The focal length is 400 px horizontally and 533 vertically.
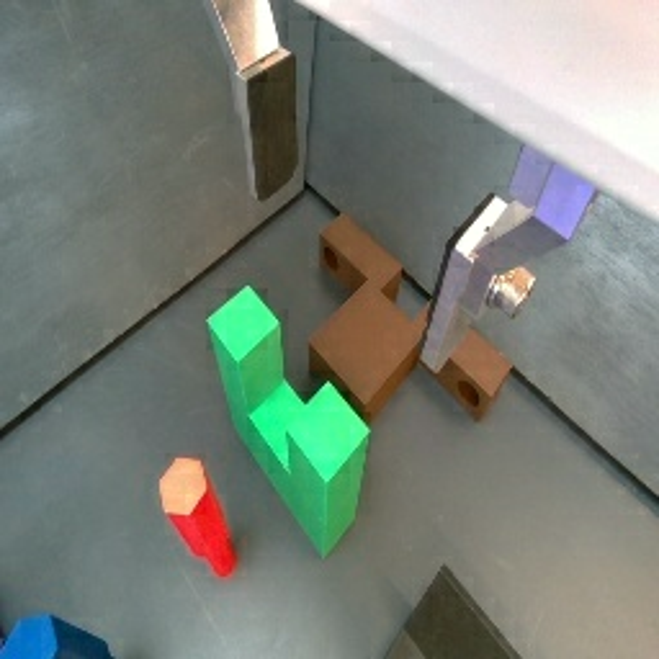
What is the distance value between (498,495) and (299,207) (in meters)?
0.279

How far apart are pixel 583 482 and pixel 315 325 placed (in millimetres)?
224

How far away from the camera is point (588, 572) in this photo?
0.861 feet

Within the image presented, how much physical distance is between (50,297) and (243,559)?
0.213m

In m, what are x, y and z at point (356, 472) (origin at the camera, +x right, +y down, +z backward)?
(0.019, 0.056, -0.217)

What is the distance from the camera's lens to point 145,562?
0.862ft

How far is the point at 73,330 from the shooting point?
321 mm

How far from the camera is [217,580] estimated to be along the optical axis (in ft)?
0.847

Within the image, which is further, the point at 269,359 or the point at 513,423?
the point at 513,423

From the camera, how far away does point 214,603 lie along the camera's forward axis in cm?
25.2

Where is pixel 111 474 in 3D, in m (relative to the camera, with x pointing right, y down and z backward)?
(-0.152, 0.078, -0.290)

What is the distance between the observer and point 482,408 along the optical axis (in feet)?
0.983

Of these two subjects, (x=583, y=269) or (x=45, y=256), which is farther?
(x=45, y=256)

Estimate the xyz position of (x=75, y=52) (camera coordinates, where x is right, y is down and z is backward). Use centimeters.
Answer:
(-19.2, -16.4, -31.2)

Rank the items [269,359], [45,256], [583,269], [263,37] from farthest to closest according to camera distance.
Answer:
[45,256] → [583,269] → [269,359] → [263,37]

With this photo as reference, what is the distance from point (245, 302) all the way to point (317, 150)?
0.225 metres

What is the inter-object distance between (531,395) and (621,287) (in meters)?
0.092

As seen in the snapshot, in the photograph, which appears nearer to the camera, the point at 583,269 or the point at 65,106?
the point at 583,269

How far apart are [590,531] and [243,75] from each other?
30.5cm

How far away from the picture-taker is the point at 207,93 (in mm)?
369

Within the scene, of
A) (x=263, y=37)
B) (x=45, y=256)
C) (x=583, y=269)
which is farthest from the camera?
(x=45, y=256)

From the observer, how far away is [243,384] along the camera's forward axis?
23.2 cm

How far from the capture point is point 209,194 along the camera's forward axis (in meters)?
0.377
